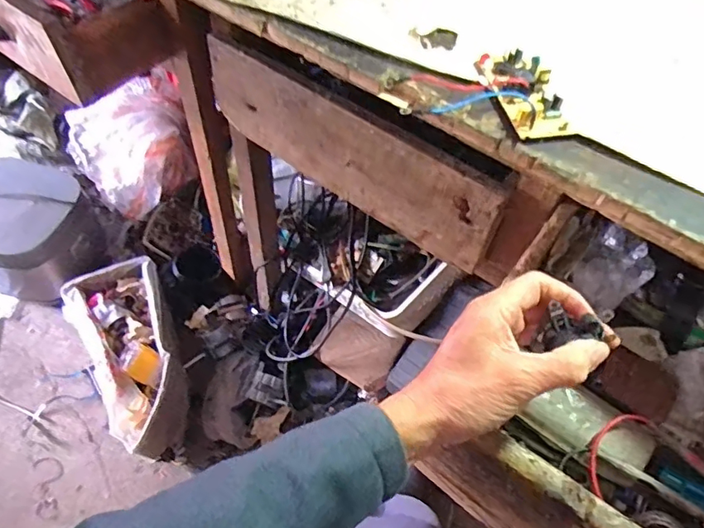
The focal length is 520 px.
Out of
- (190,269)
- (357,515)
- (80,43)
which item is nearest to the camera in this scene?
(357,515)

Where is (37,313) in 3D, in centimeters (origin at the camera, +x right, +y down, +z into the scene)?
(-72.2, 11.3, 116.5)

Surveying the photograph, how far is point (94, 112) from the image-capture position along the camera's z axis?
1158 millimetres

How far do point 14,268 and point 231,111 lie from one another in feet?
2.487

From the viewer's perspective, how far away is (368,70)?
47.2 centimetres

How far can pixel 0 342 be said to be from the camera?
3.695 feet

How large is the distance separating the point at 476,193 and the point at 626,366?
21.7 centimetres

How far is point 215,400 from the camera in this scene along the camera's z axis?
43.47 inches

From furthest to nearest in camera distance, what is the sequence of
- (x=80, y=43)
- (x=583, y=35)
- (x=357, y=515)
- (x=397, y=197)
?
(x=80, y=43)
(x=397, y=197)
(x=583, y=35)
(x=357, y=515)

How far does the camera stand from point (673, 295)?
515mm

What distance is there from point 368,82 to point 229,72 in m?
0.232

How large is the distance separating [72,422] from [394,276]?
2.415 ft

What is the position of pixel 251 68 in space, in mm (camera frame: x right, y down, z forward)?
(-116, -223, 598)

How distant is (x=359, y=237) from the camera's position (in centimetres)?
93.7

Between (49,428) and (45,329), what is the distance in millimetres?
234

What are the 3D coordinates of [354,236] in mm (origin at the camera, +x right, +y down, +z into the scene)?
(2, -49, 939)

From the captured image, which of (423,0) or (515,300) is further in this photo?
(423,0)

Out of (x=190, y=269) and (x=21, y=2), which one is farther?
(x=190, y=269)

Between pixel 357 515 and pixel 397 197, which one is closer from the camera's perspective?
pixel 357 515

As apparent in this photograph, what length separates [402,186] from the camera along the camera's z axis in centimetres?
57.2

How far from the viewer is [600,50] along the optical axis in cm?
48.2

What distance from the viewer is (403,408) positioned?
339mm

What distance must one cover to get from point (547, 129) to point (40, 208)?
0.988m
